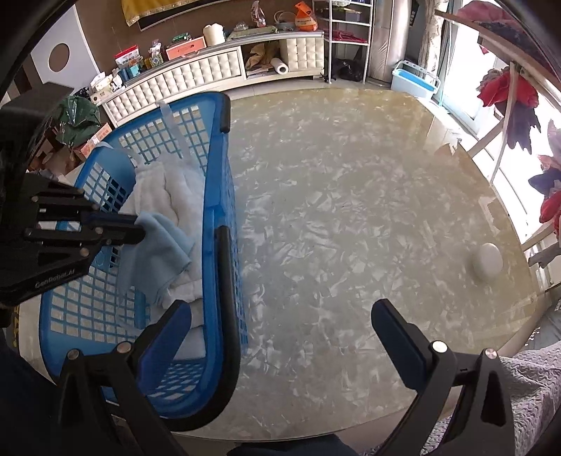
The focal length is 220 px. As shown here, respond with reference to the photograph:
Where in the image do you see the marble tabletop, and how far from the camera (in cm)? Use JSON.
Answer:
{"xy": [350, 210], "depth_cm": 26.5}

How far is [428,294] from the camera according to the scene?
0.685 ft

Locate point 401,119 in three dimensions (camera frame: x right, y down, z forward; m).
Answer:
(0.260, -0.263, 0.362)

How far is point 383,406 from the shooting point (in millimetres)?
157

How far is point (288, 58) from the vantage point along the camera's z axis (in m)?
1.161

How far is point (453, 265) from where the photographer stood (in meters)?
0.220

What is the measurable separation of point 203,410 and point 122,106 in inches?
75.58

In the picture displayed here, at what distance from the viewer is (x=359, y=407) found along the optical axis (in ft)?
0.525

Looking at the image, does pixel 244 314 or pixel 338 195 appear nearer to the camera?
pixel 244 314

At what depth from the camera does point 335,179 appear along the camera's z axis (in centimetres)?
28.9

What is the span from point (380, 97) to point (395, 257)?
424mm

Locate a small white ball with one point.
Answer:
(489, 260)

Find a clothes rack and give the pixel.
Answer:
(512, 91)

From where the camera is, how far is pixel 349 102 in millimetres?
387

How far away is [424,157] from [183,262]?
40.7 centimetres

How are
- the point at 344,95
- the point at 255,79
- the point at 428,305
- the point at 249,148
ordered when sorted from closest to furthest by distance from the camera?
the point at 428,305
the point at 249,148
the point at 344,95
the point at 255,79

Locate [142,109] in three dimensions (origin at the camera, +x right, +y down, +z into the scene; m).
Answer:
(-1.090, -1.013, 1.181)

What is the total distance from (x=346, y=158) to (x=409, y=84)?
1.515 m

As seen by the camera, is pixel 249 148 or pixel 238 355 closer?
pixel 238 355

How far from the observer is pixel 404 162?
0.303 meters

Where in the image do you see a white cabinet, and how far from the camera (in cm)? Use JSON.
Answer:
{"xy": [196, 77], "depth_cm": 112.2}
